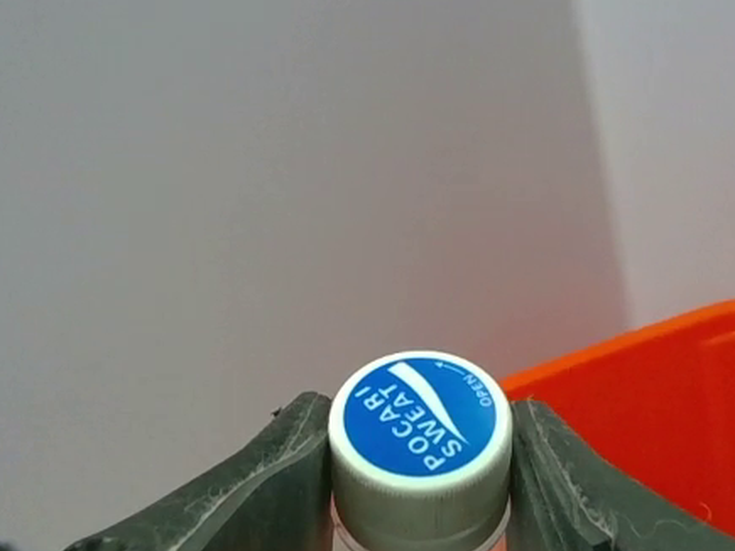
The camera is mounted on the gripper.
Depth estimate for point (470,487), please. Roughly is fine. Answer: 105 millimeters
Depth estimate for point (555,31), please. Roughly is fine. Answer: 630 millimeters
Estimate the true distance between point (127,232) and point (316,271). Roughly is fine. Answer: 149 millimeters
Give the depth of point (529,22) relative to the camera. Roughly is fine. Answer: 621 millimeters
How far is point (127,232) from me, looking through this camera? Roughly is fine. Answer: 563 millimeters
Distance of point (470,487) relative to point (529,22)? Roughly is fine. Answer: 583 millimeters
Please tell me the depth of point (316,271) as seen from the camera. Roughly is fine. Answer: 617 millimeters
